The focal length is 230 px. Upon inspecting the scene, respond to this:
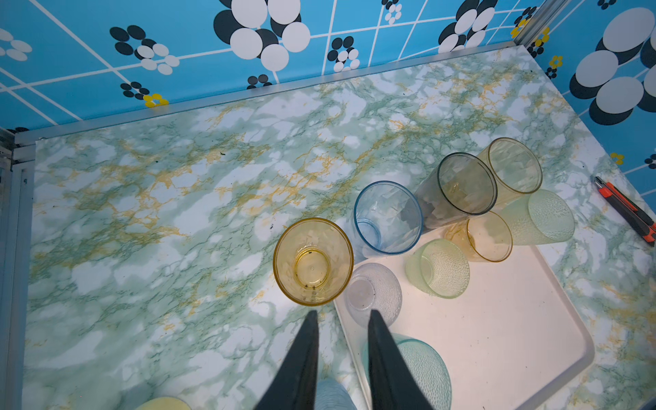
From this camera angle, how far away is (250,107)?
1.487ft

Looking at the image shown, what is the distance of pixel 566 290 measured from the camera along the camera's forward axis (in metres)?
0.41

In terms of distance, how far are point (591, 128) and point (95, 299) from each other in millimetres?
1078

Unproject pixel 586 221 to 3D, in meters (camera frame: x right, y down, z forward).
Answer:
(0.503, 0.061, 0.472)

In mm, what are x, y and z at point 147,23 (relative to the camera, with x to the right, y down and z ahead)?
(-289, -230, 338)

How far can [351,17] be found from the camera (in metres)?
0.45

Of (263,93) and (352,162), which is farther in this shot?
(263,93)

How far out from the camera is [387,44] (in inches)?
21.25

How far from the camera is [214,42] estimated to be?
39.4 cm

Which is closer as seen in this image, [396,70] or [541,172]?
[541,172]

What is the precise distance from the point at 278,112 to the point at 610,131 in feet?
2.66

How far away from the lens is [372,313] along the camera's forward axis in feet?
0.28

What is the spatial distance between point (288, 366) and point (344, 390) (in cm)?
31.2

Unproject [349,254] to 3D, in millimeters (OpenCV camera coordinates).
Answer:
(8, 64, 249)

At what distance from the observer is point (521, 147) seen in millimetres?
335

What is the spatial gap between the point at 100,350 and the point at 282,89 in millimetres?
475

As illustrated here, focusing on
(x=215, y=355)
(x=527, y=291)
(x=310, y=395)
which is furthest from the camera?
(x=527, y=291)

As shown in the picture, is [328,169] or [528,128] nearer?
[328,169]

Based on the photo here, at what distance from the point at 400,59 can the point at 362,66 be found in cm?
10.6

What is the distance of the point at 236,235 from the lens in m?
0.37

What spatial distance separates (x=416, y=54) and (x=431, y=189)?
0.44 meters

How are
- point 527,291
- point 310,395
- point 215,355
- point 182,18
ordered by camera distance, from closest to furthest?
1. point 310,395
2. point 215,355
3. point 182,18
4. point 527,291

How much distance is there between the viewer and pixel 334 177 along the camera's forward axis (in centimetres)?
42.7
